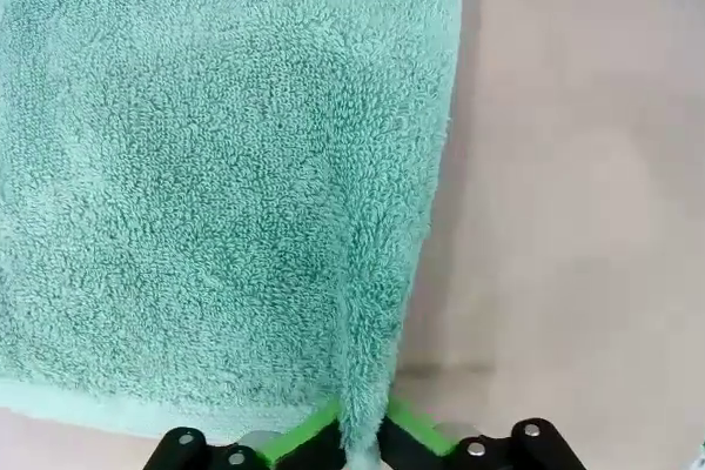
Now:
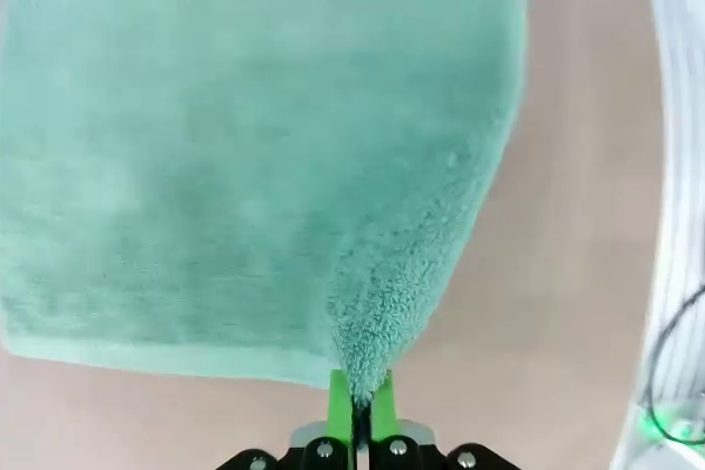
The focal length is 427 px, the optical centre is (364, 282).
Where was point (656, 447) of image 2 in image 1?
[698, 462]
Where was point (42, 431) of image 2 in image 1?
out of view
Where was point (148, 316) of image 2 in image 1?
[27, 364]
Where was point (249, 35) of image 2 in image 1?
out of view
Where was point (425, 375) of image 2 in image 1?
hidden
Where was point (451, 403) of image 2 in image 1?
out of view
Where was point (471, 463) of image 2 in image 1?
on the gripper
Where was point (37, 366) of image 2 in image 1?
out of view
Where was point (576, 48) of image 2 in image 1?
out of view
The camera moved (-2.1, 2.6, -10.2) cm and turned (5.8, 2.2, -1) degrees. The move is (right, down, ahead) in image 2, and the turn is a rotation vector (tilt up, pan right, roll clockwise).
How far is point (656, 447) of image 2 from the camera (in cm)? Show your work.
Same point in image 1: (698, 462)
Lens distortion: too large to triangulate
Depth ≈ 40.9 cm
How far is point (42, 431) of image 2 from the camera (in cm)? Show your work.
Same point in image 1: out of view, so can't triangulate
Depth ≈ 24.8 cm
